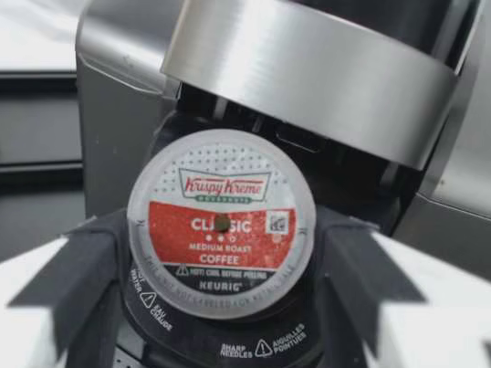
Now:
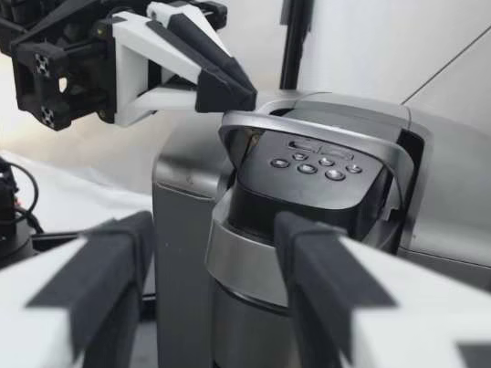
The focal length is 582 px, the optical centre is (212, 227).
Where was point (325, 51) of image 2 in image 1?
out of view
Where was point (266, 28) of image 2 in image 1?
out of view
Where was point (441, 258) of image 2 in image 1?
[472, 215]
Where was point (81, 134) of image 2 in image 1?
out of view
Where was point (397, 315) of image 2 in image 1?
on the gripper
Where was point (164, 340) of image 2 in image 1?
hidden
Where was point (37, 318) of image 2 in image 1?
on the gripper
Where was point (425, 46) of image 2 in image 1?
out of view
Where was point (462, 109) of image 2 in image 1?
out of view
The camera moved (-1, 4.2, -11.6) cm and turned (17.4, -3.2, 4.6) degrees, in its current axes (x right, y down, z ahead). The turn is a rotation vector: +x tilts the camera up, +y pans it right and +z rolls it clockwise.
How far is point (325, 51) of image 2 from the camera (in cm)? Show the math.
Match in image 1: out of view, so can't triangulate
Depth by eye ≈ 71.4 cm
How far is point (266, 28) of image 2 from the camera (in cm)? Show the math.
Match in image 1: out of view, so can't triangulate
Depth by eye ≈ 81.7 cm
